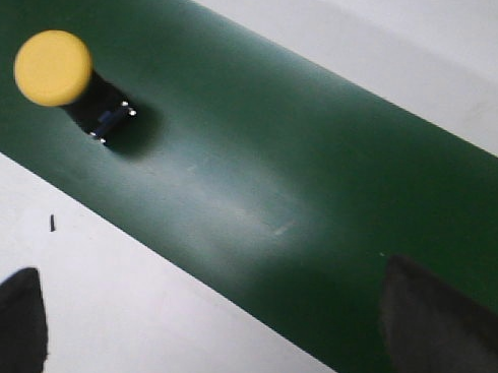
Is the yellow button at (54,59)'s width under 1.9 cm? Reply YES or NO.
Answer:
NO
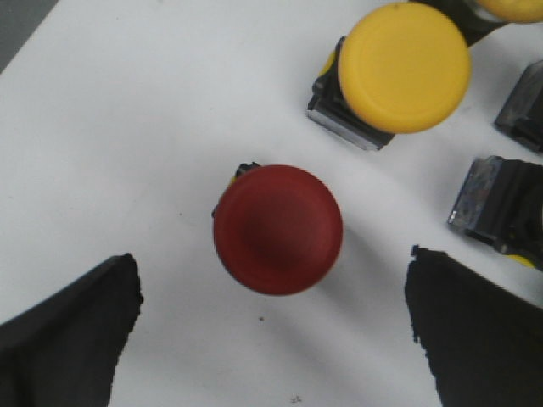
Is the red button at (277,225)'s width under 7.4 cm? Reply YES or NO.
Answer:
YES
